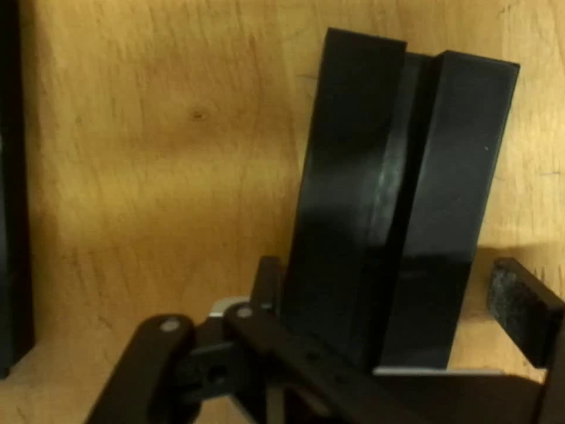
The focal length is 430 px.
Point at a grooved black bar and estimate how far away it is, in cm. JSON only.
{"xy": [471, 92], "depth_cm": 14.1}
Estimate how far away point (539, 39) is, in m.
0.153
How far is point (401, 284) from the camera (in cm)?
15.3
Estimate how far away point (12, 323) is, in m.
0.148
